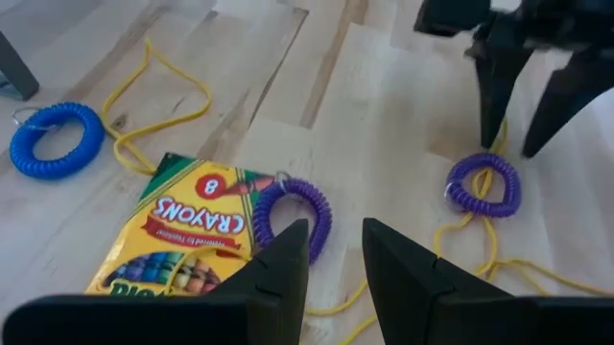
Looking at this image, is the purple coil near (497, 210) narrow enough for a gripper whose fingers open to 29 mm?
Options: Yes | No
No
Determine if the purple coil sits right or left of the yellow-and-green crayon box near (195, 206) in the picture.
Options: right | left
right
